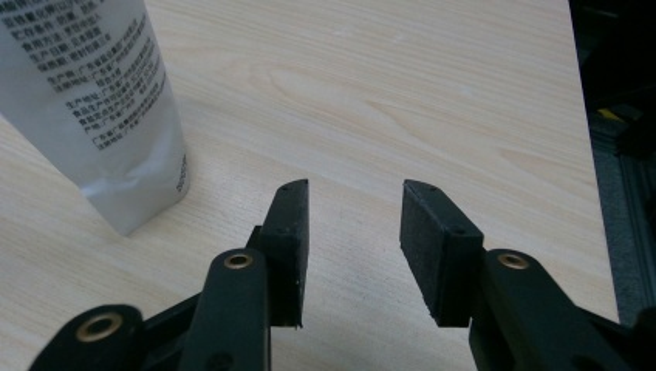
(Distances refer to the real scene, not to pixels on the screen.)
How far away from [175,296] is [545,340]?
0.130m

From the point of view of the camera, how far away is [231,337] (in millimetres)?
50

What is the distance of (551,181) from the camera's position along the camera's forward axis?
191mm

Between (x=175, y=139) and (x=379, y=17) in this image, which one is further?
(x=379, y=17)

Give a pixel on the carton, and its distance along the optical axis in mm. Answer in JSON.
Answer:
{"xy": [93, 99], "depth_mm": 102}

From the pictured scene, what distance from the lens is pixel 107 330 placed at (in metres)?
0.055

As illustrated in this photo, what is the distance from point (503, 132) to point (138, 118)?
0.200 m

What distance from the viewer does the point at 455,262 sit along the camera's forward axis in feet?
0.241

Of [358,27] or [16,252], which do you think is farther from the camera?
[358,27]

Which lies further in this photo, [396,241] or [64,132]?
[396,241]

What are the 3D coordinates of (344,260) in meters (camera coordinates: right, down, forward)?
(0.008, 0.034, 0.152)

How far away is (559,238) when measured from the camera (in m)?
0.169

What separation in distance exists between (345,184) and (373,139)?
3.7 cm

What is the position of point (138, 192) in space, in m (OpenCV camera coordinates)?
(-0.077, 0.003, 0.136)

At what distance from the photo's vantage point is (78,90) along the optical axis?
9.8 centimetres

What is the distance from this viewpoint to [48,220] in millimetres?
149

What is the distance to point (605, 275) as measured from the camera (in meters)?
0.159

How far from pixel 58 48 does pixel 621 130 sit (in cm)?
155.2
